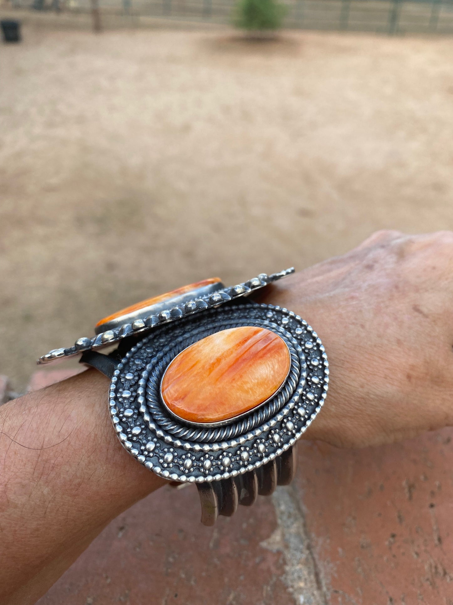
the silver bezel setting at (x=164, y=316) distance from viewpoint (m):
0.191
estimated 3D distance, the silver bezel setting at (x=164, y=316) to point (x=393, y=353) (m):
0.091
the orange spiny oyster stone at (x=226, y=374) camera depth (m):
0.182
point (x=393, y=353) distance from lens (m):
0.219
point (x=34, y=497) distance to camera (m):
0.182
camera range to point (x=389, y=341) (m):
0.221
